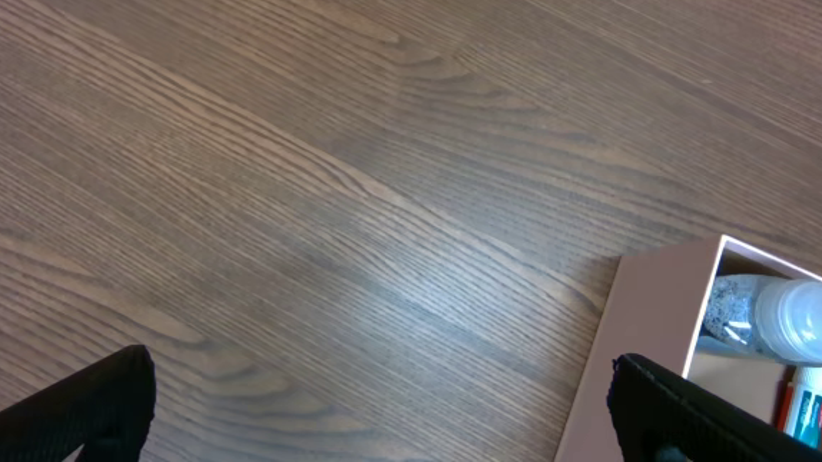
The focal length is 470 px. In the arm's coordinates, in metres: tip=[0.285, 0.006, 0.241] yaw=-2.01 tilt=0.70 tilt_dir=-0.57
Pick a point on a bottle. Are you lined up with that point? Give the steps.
Bottle: at (775, 316)
Spot straight below the gripper: (348, 333)
Offset right in the picture ≈ 0.218 m
Offset up in the picture ≈ 0.012 m
Picture right, in the arm's axes = (cos(yaw), sin(yaw)) = (cos(-2.01), sin(-2.01)) = (-0.425, -0.905)
Picture up, in the arm's axes = (-sin(yaw), cos(yaw)) = (0.905, -0.425)
Move = offset right × picture right + offset up × picture up = 0.218 × (-0.425, -0.905) + 0.012 × (0.905, -0.425) = (-0.082, -0.202) m
Goal = tip + move = (0.285, 0.006) + (-0.082, -0.202) = (0.203, -0.196) m
Length of the move = √((-0.082)² + (-0.202)²) = 0.218 m
Lined up (within 0.02 m)? 0.218 ≥ 0.02, so no
